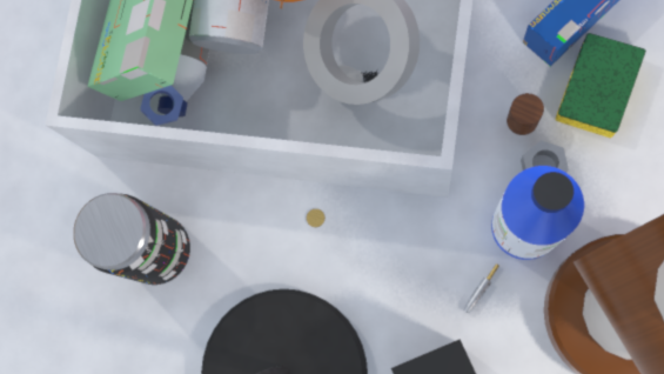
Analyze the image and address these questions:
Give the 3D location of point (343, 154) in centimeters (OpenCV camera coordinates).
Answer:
(1.0, -2.8, 69.7)

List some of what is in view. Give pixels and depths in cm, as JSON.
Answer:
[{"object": "plug", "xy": [480, 291], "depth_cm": 76.8}, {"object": "cylinder", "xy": [524, 114], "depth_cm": 76.8}]

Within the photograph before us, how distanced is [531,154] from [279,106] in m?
0.261

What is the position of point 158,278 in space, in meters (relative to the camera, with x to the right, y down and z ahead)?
(-0.172, 0.090, 0.772)

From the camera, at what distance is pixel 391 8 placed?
0.729 m

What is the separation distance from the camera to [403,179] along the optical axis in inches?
29.40

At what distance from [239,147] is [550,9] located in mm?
330

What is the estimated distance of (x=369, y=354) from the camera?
0.776 metres

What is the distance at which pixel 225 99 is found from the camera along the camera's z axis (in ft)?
2.775

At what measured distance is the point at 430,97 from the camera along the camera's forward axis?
820 millimetres

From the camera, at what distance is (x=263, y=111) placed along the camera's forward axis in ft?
2.749

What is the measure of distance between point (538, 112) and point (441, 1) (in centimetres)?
16.5

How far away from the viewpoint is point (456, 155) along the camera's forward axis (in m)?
0.808

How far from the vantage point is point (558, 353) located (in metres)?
0.745
